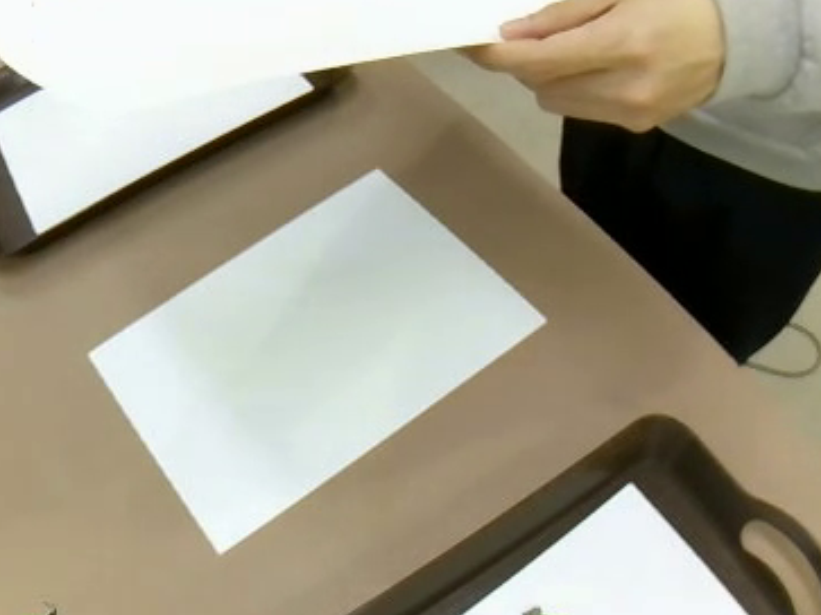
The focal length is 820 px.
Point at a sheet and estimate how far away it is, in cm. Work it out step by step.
Location: (342, 324)
Opposite edges: (154, 454), (458, 242)
Size in pixels = √((458 − 154)² + (454 − 242)²) = 371 px
True size ≈ 29.2 cm
Distance = focal length × true size ÷ size in pixels = 820 × 29.2 ÷ 371 = 64.5 cm
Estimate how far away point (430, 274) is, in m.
0.633
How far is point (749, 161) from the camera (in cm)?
63.2
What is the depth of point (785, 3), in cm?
36.2
